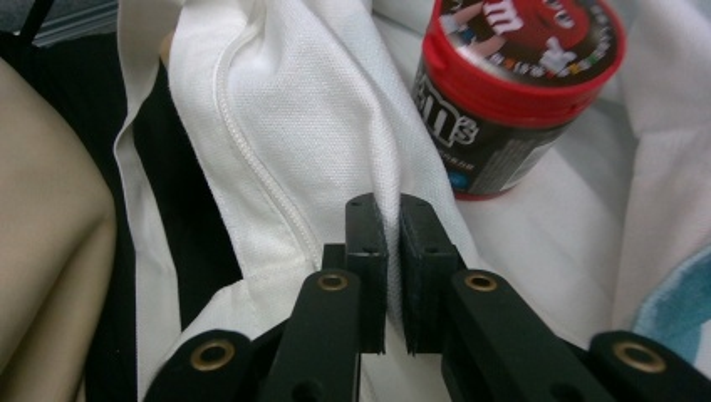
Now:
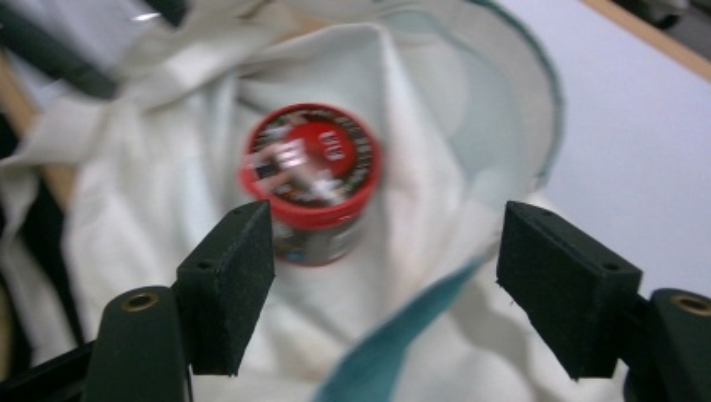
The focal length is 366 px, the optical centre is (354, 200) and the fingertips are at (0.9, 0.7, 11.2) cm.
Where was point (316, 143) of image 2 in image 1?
[537, 6]
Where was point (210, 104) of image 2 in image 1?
out of view
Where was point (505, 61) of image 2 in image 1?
out of view
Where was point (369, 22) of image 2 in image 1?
out of view
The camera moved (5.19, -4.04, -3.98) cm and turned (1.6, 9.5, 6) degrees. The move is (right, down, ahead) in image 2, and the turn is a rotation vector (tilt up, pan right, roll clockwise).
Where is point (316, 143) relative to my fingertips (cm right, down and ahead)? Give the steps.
Same point in image 1: (537, 6)
Lens distortion: small
With the camera's turn undone = (537, 6) rotated by (-1.6, -9.5, -6) degrees = (446, 16)
Disparity in x = 446 - 316 = 130 px
Pixels from centre = 446 - 354 = 92 px
Depth = (focal length * move right - pixels from centre * move ahead) / disparity = (366 * 5.19 - 92 * (-3.98)) / 130 = (1899.54 - (-366.16)) / 130 = 2265.7 / 130 = 17.4 cm
Right of the camera = (x - centre x) * depth / focal length = (316 - 354) * 17.4 / 366 = -1.8 cm
Down from the camera = (y - centre y) * depth / focal length = (143 - 200) * 17.4 / 366 = -2.7 cm
From the fingertips = (right, down, depth) - fingertips = (-1.8, -2.7, 17.4) - (0.9, 0.7, 11.2) = (-2.7, -3.4, 6.2) cm
Between the fingers? no
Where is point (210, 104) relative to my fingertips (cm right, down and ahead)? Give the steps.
Same point in image 1: out of view, so can't triangulate
Depth by eye: about 22.5 cm
Right of the camera = (x - centre x) * depth / focal length = (210 - 354) * 22.5 / 366 = -8.9 cm
Down from the camera = (y - centre y) * depth / focal length = (104 - 200) * 22.5 / 366 = -5.9 cm
From the fingertips = (right, down, depth) - fingertips = (-8.9, -5.9, 22.5) - (0.9, 0.7, 11.2) = (-9.8, -6.6, 11.3) cm
Between the fingers? no
